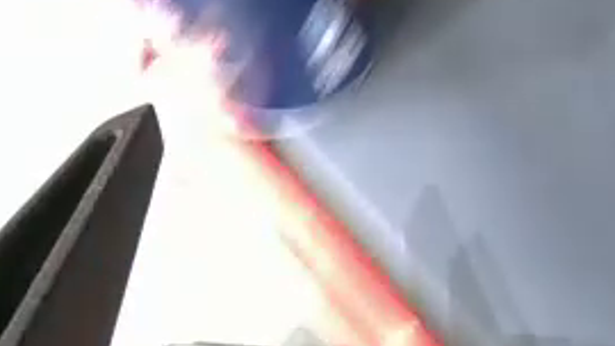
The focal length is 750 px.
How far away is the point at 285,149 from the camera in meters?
0.24

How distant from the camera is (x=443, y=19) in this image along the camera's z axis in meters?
0.24

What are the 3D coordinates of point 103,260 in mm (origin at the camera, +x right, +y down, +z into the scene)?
(-27, 12, 104)

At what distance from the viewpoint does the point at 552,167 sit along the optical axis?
0.21 m

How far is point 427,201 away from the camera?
220mm

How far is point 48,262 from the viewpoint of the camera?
92 mm

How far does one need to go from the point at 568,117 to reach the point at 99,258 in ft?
0.52

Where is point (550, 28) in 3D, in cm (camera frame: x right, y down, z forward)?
(7.7, -4.6, 23.0)

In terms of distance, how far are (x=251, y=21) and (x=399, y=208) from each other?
7.2 cm

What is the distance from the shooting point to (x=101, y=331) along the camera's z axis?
103 millimetres

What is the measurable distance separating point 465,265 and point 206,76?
0.09 m

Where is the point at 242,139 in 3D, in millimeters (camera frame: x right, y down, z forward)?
(-20, -10, 240)

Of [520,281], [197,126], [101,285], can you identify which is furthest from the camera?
[197,126]

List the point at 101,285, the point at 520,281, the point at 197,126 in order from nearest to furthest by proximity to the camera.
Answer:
the point at 101,285
the point at 520,281
the point at 197,126

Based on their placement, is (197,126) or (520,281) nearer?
(520,281)

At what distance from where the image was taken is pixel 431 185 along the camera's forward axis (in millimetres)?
221

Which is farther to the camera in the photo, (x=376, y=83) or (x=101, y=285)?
(x=376, y=83)

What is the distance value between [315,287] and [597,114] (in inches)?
3.87

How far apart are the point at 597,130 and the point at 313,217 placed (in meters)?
0.09

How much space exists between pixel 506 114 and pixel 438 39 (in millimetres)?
35

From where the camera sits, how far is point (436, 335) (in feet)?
0.68

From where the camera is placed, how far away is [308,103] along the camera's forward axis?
0.768 feet
